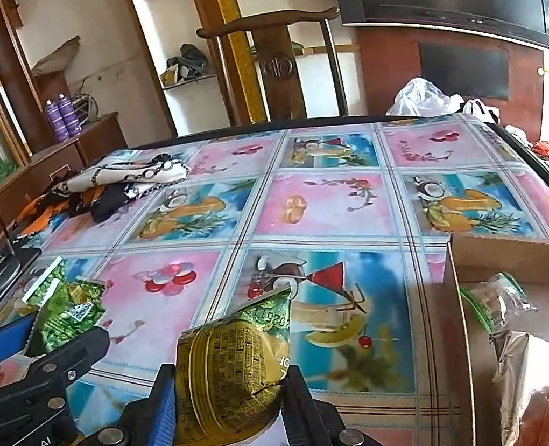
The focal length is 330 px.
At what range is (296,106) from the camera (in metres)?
1.048

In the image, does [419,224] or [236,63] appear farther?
[236,63]

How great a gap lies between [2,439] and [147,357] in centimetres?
13.7

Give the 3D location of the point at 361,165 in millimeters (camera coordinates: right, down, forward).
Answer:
(109, -74, 400)

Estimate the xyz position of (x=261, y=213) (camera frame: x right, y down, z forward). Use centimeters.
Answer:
(-1.3, -1.0, 33.3)

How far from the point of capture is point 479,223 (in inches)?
10.74

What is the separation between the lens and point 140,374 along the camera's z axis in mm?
190

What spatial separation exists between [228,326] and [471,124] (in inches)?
20.05

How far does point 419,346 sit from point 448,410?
4.7 cm

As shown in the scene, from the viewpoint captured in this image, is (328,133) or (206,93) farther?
(206,93)

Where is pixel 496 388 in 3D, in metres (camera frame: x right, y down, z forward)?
(0.119, 0.075, 0.126)

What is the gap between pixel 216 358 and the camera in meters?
0.104

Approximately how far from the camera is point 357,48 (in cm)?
136.3

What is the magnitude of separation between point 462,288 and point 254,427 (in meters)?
0.171

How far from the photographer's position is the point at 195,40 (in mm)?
1354

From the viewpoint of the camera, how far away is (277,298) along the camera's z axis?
0.126m

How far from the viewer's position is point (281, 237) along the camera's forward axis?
29.3 cm

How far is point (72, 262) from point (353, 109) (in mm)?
1483

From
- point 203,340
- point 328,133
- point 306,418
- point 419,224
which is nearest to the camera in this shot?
point 306,418

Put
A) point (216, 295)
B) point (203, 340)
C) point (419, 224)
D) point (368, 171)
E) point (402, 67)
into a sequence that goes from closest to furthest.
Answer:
point (203, 340) < point (216, 295) < point (419, 224) < point (368, 171) < point (402, 67)

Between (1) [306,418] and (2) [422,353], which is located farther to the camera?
(2) [422,353]

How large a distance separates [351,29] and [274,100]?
0.671m

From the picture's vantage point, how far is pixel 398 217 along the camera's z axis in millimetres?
297
